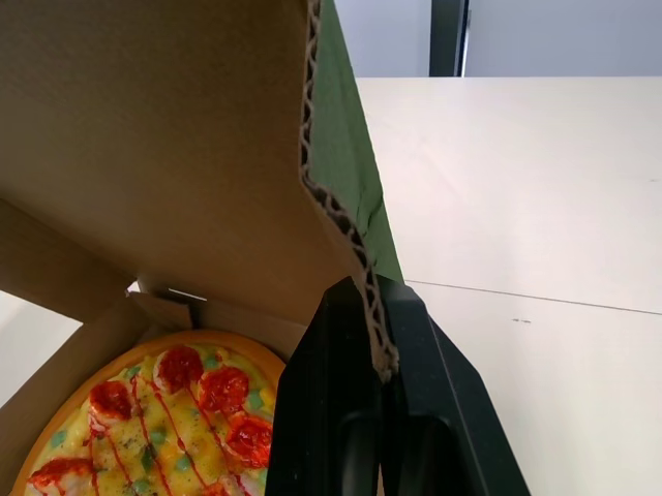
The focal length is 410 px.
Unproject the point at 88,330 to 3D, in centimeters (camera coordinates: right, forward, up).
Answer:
(-16.7, 27.7, -5.6)

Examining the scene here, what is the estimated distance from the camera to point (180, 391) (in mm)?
259

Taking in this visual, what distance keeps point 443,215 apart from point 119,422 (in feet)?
0.983

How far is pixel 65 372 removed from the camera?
0.270 metres

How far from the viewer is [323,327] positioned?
2.92 inches

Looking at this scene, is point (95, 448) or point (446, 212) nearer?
point (95, 448)

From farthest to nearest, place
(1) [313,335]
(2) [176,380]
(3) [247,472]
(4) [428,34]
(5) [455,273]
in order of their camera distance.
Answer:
1. (4) [428,34]
2. (5) [455,273]
3. (2) [176,380]
4. (3) [247,472]
5. (1) [313,335]

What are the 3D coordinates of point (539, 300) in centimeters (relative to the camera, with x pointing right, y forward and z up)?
(15.2, 29.5, -3.8)

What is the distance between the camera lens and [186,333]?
290 millimetres

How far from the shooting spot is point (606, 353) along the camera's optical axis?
0.257m

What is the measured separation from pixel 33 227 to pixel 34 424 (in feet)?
0.416

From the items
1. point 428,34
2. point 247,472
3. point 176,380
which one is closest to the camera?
point 247,472

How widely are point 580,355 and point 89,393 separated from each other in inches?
12.67

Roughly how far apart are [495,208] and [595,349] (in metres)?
0.153

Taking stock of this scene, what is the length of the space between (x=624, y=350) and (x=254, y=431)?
0.777 feet

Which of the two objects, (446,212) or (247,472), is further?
(446,212)

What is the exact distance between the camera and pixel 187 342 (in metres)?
0.284

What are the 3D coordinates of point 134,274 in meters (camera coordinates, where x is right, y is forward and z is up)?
(-0.138, 0.283, -0.018)

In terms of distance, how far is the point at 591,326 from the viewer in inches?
10.78

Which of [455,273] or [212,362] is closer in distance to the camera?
[212,362]

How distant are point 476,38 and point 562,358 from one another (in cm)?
69.0

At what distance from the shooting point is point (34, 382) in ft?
0.836

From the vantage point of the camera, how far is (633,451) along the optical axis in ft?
0.704
